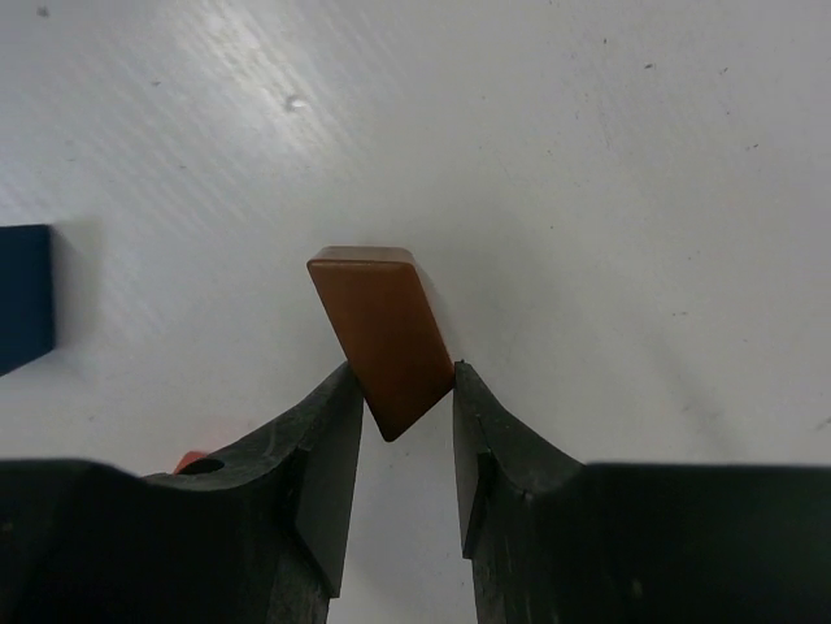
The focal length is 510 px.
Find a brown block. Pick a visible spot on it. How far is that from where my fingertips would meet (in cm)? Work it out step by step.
Where the fingertips would meet: pixel (406, 374), depth: about 14.9 cm
Brown block: pixel (370, 291), depth: about 12.6 cm
Ahead = object depth - fingertip depth = 12.6 - 14.9 = -2.3 cm
Right of the fingertips: about -0.8 cm
Down from the fingertips: about -2.3 cm
Distance = sqrt(ahead^2 + right^2 + down^2) = sqrt((-2.3)^2 + (-0.8)^2 + (-2.3)^2) = 3.3 cm
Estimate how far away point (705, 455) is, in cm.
20.3
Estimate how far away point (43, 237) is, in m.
0.153
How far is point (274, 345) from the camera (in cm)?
17.1
